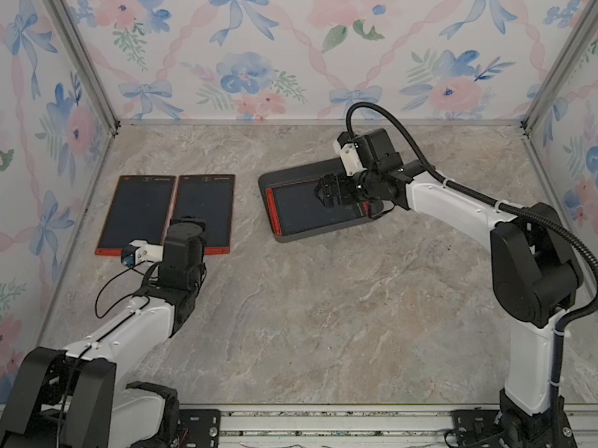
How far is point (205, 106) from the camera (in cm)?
122.2
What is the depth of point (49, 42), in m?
0.974
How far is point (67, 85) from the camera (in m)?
1.056
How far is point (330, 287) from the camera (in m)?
0.929
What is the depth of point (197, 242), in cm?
70.7
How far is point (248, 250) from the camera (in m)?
0.988
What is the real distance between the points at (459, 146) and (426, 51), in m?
0.274
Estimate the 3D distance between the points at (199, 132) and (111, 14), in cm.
36.4
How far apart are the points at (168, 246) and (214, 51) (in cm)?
57.5
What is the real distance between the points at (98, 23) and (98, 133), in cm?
31.9
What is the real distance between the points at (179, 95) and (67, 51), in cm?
28.5
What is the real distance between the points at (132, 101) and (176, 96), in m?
0.129
